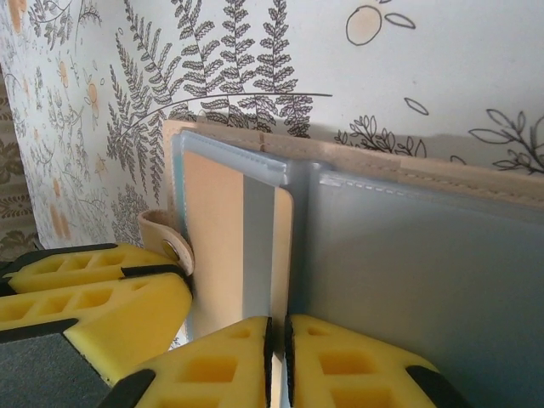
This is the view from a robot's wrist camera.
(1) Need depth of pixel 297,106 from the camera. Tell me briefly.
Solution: The camera sees pixel 297,106 at a depth of 88 mm.
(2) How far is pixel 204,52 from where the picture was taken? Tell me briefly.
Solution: The z-distance from the camera to pixel 204,52 is 112 mm.
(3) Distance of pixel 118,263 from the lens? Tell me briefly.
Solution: Relative to the camera, pixel 118,263 sits at a depth of 135 mm.
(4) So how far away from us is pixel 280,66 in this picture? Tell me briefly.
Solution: From the viewpoint of this photo, pixel 280,66 is 89 mm away.
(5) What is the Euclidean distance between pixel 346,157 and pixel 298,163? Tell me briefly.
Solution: In the real scene, pixel 346,157 and pixel 298,163 are separated by 11 mm, point to point.
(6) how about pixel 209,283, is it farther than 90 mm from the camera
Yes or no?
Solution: yes
